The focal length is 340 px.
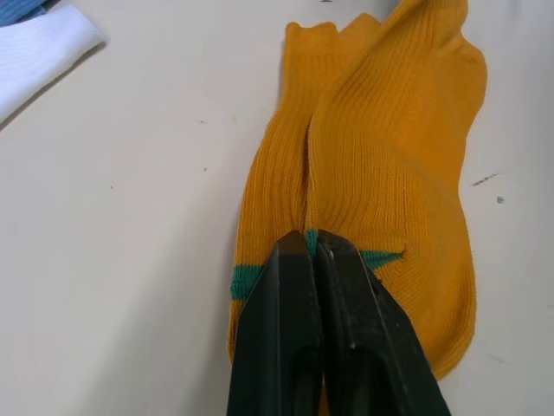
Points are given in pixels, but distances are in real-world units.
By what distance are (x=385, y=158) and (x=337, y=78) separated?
0.047 m

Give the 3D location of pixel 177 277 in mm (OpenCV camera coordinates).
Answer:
(-41, 29, 140)

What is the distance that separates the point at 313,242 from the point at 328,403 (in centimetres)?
3.7

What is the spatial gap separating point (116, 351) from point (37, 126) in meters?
0.127

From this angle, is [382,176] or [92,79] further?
[92,79]

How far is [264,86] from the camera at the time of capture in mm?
192

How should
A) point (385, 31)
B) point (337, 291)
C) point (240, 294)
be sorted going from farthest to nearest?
point (385, 31) → point (240, 294) → point (337, 291)

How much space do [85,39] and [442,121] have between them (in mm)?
195

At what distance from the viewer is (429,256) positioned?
0.113 m

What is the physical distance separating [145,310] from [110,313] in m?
0.014

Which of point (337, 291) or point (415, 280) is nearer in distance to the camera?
point (337, 291)

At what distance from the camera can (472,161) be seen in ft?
0.553

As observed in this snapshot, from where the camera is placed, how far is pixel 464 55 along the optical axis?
0.562 ft

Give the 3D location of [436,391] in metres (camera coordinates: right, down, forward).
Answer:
(0.026, 0.030, 0.055)

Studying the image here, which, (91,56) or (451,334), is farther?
(91,56)

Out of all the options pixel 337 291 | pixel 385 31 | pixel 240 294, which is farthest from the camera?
pixel 385 31

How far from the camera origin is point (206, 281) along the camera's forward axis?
5.44 inches

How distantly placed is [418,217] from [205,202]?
0.294ft

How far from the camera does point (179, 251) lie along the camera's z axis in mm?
145

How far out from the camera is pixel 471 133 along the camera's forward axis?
177mm

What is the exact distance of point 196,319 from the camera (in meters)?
0.132

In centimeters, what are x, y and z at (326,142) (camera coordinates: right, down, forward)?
(1.9, -2.5, 13.1)

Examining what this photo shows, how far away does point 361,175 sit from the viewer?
0.125 m
